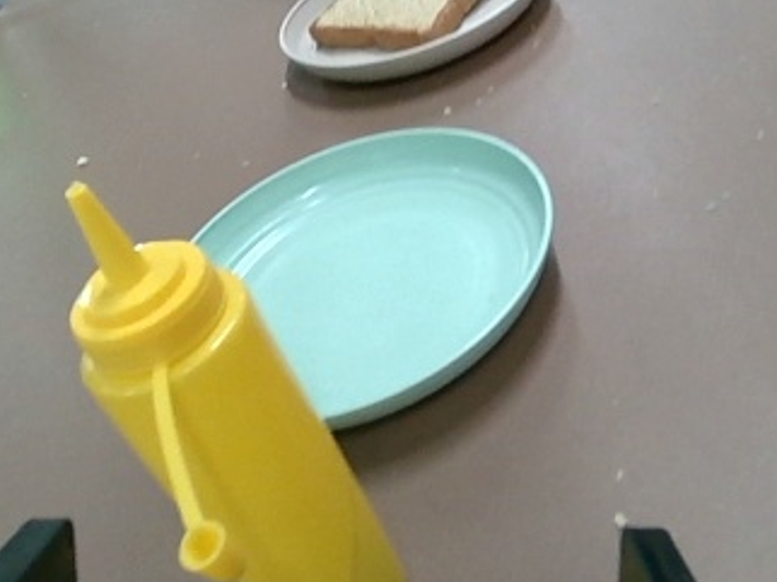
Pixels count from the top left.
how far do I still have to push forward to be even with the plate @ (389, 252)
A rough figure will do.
Something like 30 cm.

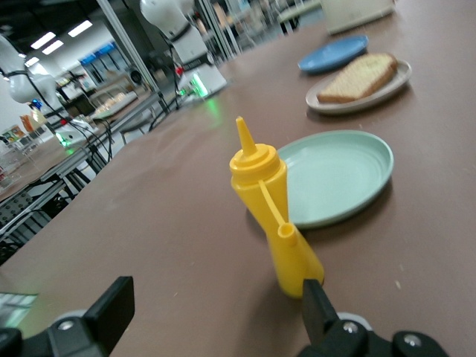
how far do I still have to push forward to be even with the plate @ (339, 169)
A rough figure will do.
Something like 24 cm.

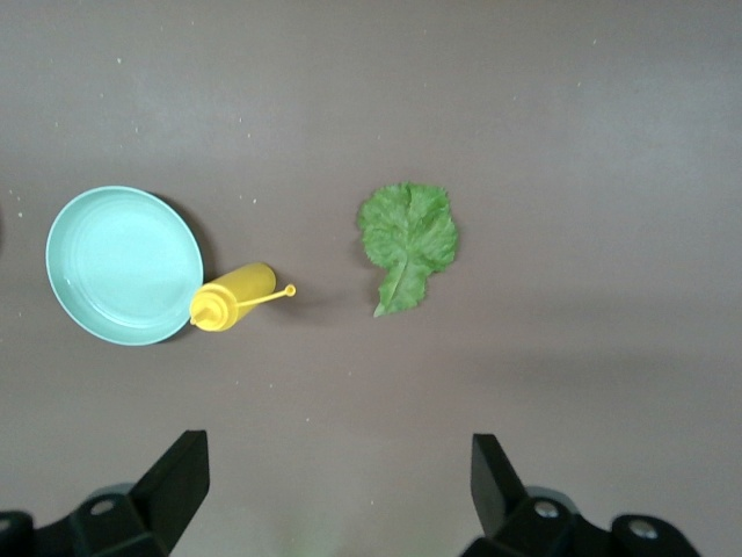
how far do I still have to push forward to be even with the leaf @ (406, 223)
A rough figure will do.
Something like 38 cm.

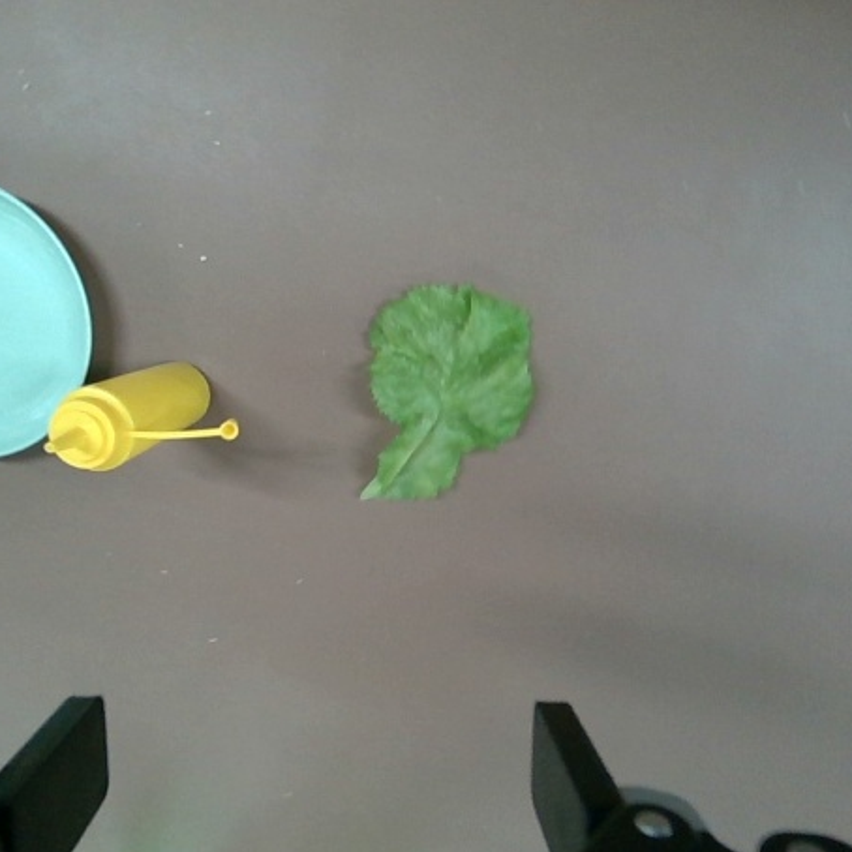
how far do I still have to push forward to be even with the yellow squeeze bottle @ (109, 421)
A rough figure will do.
Something like 23 cm.

